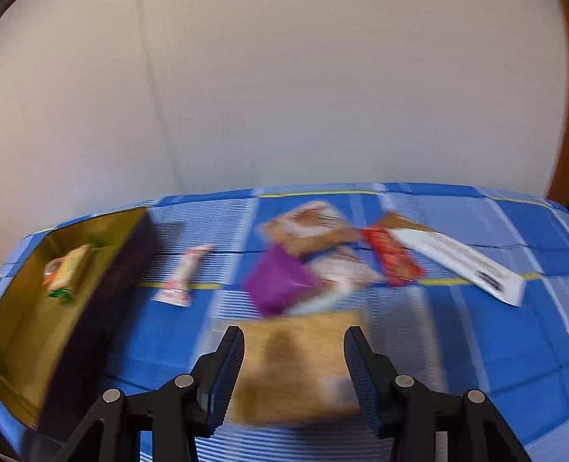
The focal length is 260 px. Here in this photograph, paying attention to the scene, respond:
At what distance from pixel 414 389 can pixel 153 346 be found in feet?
0.629

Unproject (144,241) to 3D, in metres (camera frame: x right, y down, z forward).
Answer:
(-0.155, 0.007, 0.251)

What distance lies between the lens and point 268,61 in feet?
0.969

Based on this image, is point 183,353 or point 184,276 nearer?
point 183,353

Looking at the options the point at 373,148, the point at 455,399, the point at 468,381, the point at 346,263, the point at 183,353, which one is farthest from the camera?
the point at 373,148

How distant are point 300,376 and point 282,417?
25 millimetres

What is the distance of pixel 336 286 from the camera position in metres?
0.190

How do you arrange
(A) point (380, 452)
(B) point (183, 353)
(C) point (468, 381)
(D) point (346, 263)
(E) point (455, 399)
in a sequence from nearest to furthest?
(E) point (455, 399)
(A) point (380, 452)
(C) point (468, 381)
(B) point (183, 353)
(D) point (346, 263)

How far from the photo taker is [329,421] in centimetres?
11.5

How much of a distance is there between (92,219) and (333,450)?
1.301 ft

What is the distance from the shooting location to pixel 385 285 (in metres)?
0.194

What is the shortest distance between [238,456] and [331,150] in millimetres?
381

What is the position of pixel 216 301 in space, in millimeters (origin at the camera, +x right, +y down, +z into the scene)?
(-59, 59, 205)

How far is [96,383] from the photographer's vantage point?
14.1 cm

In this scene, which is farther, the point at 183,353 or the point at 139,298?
the point at 139,298

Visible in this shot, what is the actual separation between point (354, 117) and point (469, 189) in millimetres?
199

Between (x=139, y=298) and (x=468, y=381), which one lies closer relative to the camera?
(x=468, y=381)

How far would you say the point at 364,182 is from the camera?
0.333 meters

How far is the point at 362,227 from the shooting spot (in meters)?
0.242

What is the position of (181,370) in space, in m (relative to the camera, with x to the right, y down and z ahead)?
(-0.077, 0.099, 0.154)

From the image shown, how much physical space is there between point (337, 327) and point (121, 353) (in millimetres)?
182

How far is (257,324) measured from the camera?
14.6 cm

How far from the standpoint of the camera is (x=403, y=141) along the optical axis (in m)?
0.346
